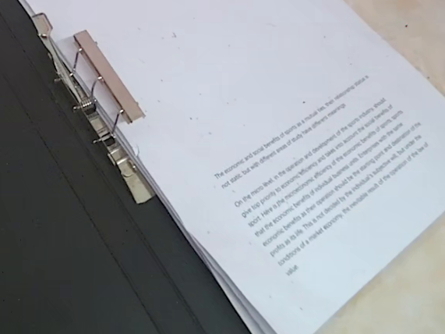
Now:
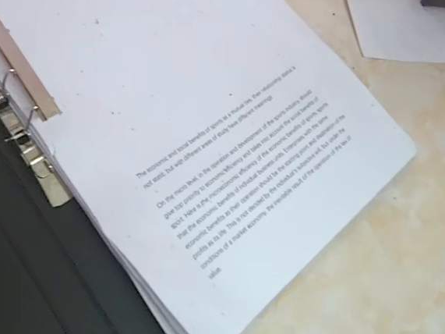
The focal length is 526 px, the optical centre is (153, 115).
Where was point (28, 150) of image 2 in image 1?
[114, 151]
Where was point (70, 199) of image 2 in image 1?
[153, 196]
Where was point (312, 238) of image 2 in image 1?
[390, 241]
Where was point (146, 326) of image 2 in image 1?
[227, 317]
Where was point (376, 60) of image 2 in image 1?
out of view
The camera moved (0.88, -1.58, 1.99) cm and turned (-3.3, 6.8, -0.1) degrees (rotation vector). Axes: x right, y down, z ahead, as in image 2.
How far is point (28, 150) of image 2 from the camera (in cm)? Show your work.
Match in image 1: (114, 151)
Lens distortion: small
With the camera's turn undone = (114, 151) rotated by (3.3, -6.8, 0.1) degrees = (50, 121)
Disparity in y = 121 - 150 = -29 px
Pixels from centre = 121 - 115 = 6 px
Depth = (focal length * move down - pixels from centre * move ahead) / disparity = (526 * (-1.58) - 6 * 1.99) / (-29) = (-831.08 - 11.94) / (-29) = -843.02 / (-29) = 29.1 cm
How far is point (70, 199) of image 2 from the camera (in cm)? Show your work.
Match in image 1: (153, 196)
Lens distortion: small, but non-square pixels can throw off triangulation
Depth ~ 28.4 cm
